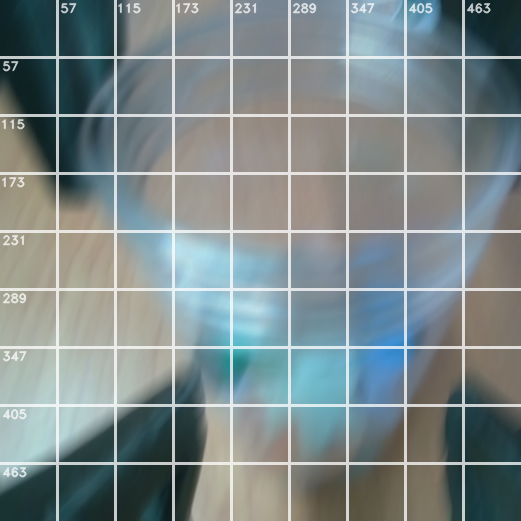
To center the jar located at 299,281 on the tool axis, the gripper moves 3 millimeters to the left and 45 millimeters up.
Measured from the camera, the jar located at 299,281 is 52 millimeters away.
